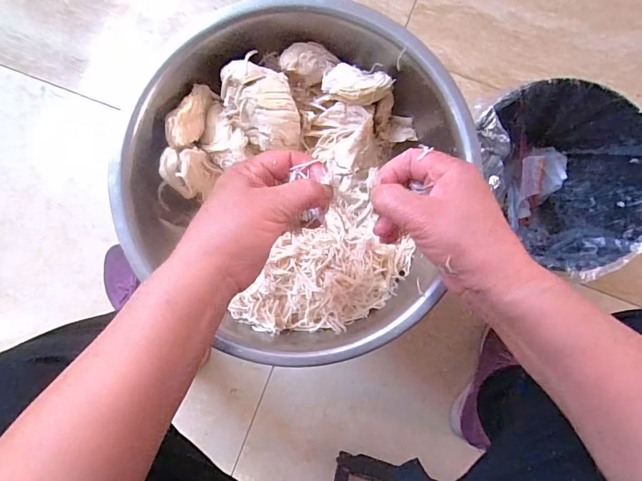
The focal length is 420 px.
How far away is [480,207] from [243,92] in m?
0.254

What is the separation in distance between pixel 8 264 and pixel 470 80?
0.864m

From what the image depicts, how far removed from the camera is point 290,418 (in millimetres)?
695

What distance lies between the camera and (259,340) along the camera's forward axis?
0.409 m

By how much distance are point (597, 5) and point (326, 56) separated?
0.586 meters

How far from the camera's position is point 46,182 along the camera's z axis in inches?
29.06

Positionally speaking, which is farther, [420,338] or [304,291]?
[420,338]

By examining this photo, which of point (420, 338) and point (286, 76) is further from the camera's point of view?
point (420, 338)

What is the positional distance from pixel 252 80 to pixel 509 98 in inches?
11.05

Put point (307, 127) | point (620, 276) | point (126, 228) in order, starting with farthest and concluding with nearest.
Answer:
point (620, 276) > point (307, 127) > point (126, 228)

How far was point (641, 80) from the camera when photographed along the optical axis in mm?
696

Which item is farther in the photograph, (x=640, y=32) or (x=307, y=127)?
(x=640, y=32)

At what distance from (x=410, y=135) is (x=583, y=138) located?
253 mm

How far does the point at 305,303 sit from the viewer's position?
16.05 inches

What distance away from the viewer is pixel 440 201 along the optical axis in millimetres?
257

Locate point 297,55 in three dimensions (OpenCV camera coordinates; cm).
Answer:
(-2.3, -18.2, 41.2)

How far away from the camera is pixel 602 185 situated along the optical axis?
1.714ft

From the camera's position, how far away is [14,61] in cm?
73.9

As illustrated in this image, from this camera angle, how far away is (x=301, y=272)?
410 millimetres

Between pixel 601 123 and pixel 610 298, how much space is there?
324 mm

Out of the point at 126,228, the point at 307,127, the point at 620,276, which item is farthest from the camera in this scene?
the point at 620,276

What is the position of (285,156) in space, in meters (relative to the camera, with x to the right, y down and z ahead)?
(-0.025, -0.060, 0.300)

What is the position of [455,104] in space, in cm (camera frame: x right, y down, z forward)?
(12.3, -12.4, 38.2)
